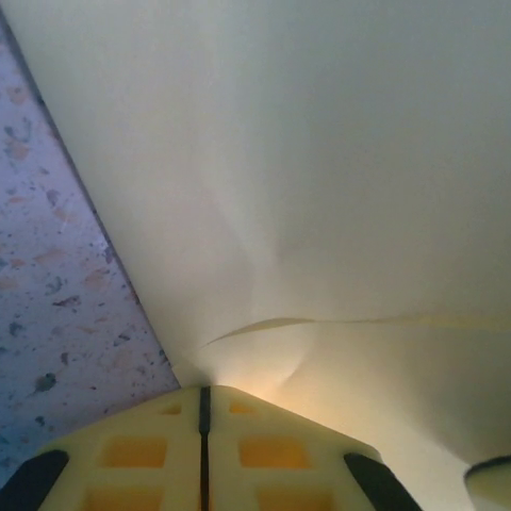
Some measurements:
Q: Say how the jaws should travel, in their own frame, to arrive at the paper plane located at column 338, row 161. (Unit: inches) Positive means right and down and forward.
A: (+1.0, -2.0, +0.6)
